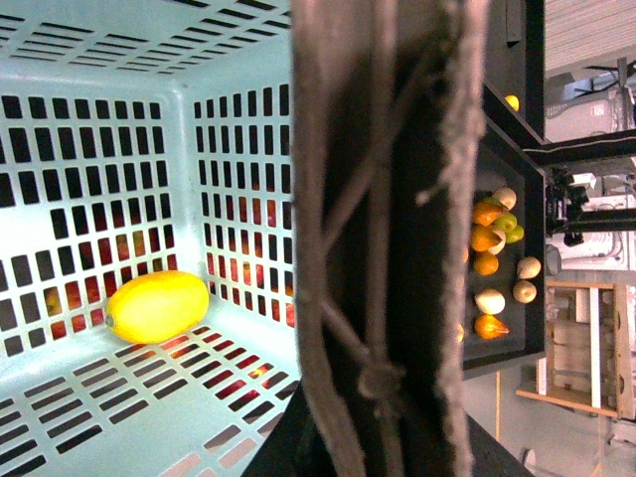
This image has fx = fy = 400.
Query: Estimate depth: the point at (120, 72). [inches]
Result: About 6.5 in.
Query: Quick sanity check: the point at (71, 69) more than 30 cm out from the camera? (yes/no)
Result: no
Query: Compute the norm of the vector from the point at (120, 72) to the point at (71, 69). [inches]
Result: It comes to 0.7 in.
